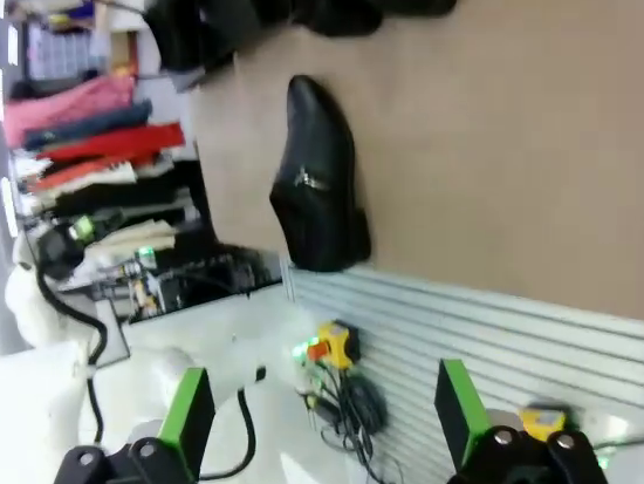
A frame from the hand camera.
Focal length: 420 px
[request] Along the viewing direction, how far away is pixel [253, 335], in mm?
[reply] ~963 mm.
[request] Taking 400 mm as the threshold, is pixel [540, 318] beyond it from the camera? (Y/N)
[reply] Y.
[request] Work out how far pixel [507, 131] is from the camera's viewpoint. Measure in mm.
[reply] ~348 mm.
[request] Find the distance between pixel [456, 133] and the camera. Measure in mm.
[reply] ~397 mm.
